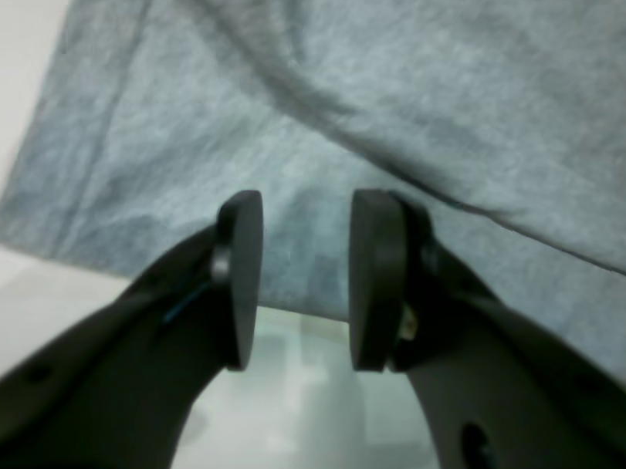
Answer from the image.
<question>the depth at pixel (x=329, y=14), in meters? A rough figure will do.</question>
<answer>0.20</answer>
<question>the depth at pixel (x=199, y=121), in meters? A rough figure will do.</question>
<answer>0.17</answer>
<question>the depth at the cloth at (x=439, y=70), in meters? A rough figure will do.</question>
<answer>0.22</answer>
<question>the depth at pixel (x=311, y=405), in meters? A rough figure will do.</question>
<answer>0.19</answer>
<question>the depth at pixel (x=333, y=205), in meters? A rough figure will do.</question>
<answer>0.20</answer>
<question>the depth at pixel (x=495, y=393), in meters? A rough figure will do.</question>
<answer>0.07</answer>
